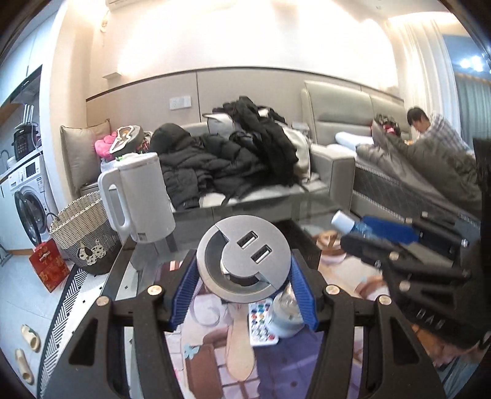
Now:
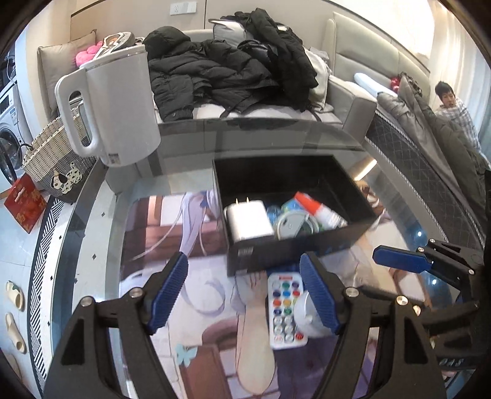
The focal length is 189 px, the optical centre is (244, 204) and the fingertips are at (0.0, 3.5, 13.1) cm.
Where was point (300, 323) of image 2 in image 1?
[272, 328]
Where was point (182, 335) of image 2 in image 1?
[189, 339]
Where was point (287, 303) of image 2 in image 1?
[261, 316]
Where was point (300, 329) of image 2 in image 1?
[272, 332]
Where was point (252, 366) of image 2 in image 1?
[237, 359]
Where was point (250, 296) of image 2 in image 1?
[237, 314]
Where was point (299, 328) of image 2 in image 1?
[271, 332]
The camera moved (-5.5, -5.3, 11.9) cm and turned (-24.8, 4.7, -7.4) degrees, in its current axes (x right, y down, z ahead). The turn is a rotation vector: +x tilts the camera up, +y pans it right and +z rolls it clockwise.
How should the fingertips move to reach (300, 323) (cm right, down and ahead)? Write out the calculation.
Match in image 1: (272, 328)
Lens distortion: noticeable, but triangulation still works here
Without the rotation = (272, 328) rotated by (24.8, -4.7, 7.4) degrees = (244, 233)
Parallax in y = 233 - 323 = -90 px
Pixels from centre = 233 - 204 = 29 px
Depth = (focal length * move down - pixels from centre * move ahead) / parallax = (189 * (-5.3) - 29 * 11.9) / (-90) = (-1001.7 - 345.1) / (-90) = -1346.8 / (-90) = 15.0 cm
Right of the camera ≈ 5.4 cm
Down from the camera ≈ 11.6 cm
From the fingertips = (right, down, depth) - fingertips = (5.4, 11.6, 15.0) - (0.0, 3.5, 13.1) = (5.4, 8.1, 1.9) cm
Between the fingers? no
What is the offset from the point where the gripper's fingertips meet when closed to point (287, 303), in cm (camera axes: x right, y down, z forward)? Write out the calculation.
Match in image 1: (261, 316)
Lens distortion: too large to triangulate
Depth by eye ≈ 17.2 cm
Right of the camera ≈ 4.5 cm
Down from the camera ≈ 10.3 cm
From the fingertips = (right, down, depth) - fingertips = (4.5, 10.3, 17.2) - (0.0, 3.5, 13.1) = (4.5, 6.8, 4.1) cm
Between the fingers? no
